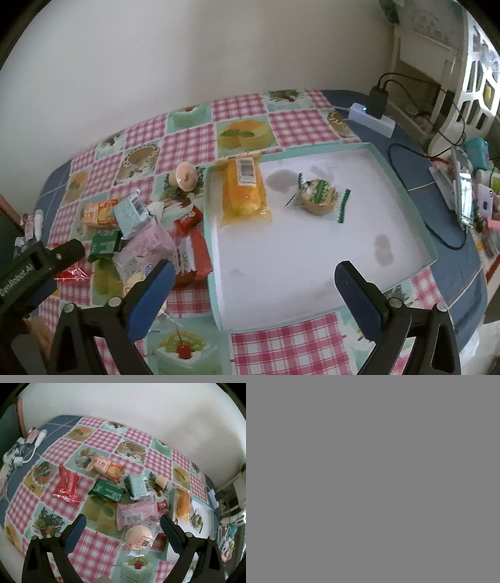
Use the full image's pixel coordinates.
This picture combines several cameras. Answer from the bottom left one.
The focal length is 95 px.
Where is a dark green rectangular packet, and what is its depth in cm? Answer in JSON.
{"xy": [106, 492], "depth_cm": 22.0}
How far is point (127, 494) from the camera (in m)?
0.260
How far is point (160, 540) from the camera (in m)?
0.219
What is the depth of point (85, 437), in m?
0.330
